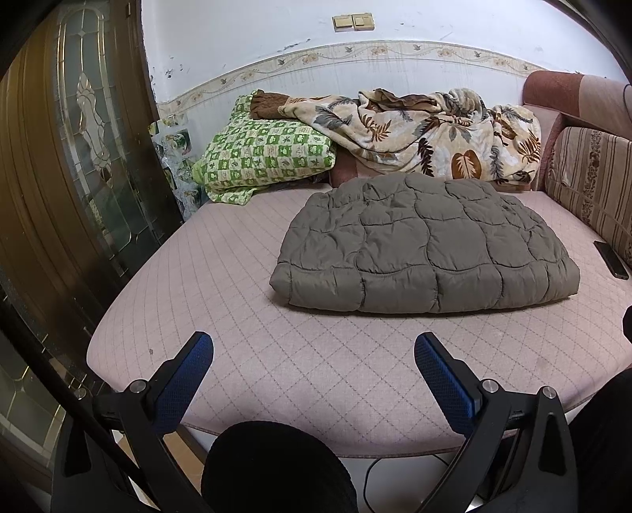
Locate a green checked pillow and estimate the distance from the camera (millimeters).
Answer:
(265,154), 713 millimeters

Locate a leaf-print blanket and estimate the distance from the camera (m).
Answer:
(431, 130), 0.662 m

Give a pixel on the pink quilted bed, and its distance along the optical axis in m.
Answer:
(221, 308), 0.397 m

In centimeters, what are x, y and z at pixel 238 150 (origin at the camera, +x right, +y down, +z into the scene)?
(-25.7, -38.3, 73.9)

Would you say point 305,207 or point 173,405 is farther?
point 305,207

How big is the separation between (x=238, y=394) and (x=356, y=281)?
8.36 inches

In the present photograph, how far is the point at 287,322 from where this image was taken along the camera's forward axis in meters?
0.35

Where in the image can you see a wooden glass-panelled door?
(79, 158)

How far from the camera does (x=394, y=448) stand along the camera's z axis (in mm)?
190

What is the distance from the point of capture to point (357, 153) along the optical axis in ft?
2.31

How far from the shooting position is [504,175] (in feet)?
1.94

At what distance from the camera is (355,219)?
397mm

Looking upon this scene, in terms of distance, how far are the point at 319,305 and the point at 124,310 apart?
1.545 ft

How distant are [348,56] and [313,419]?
1.18 meters

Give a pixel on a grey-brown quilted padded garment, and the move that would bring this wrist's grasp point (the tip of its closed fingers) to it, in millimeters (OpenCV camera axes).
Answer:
(427, 245), offset (156, -60, 180)

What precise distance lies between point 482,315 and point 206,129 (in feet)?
4.33

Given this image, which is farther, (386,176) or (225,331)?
(386,176)

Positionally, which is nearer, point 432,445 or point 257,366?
point 432,445

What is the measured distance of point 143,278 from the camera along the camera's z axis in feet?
1.77

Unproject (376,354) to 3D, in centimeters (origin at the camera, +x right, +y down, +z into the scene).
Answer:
(7.9, 11.6, 28.8)

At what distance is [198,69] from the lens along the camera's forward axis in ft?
2.70

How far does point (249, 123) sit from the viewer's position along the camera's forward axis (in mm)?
782
